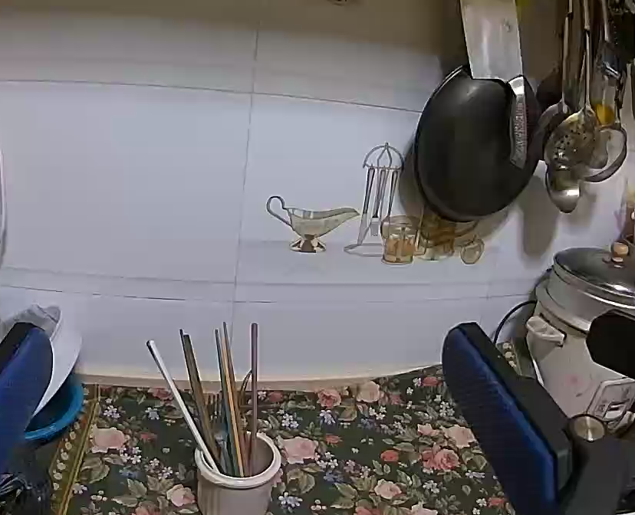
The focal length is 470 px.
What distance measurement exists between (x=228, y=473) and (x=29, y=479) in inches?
9.17

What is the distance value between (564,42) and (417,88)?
0.249 meters

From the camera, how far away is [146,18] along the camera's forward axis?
1.656 feet

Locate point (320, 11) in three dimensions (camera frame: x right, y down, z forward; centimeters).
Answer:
(1.1, -32.0, 56.1)

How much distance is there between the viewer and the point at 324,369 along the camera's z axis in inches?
29.90

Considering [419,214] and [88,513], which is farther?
[419,214]

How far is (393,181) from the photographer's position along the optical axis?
675 mm

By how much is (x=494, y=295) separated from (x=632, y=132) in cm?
45.5

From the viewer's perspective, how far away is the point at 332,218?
0.670 meters

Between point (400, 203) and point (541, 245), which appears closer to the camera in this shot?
point (400, 203)

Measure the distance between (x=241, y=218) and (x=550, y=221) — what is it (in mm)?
557

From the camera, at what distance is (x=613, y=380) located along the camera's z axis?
62.4 cm

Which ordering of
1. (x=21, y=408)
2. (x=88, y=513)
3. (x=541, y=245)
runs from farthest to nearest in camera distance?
(x=541, y=245)
(x=88, y=513)
(x=21, y=408)

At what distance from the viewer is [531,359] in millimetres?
728

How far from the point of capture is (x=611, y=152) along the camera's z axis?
26.80 inches

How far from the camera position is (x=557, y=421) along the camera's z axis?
82mm

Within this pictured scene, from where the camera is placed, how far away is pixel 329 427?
69.2cm

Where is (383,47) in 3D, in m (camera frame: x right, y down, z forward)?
(0.097, -0.284, 0.601)

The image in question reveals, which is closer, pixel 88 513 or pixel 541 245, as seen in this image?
pixel 88 513

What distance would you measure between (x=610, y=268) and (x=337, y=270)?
17.65 inches

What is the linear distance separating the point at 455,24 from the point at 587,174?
33.7 centimetres

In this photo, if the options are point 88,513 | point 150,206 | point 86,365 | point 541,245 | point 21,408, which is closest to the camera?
point 21,408

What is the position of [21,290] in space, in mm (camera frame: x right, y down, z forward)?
(-420, 59, 581)
